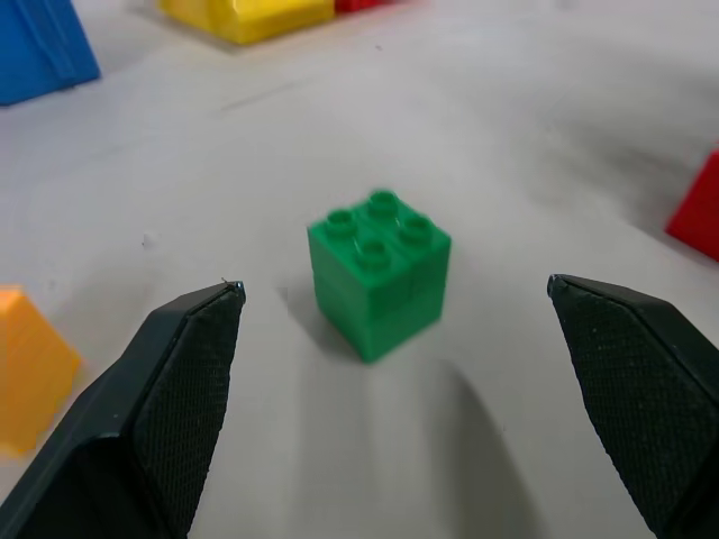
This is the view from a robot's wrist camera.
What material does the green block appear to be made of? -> The green block appears to be made of plastic.
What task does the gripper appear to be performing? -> The gripper appears to be approaching a green block in order to grasp it.
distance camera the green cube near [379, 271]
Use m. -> 0.122 meters
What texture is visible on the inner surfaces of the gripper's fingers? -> A fine, grid-like texture.
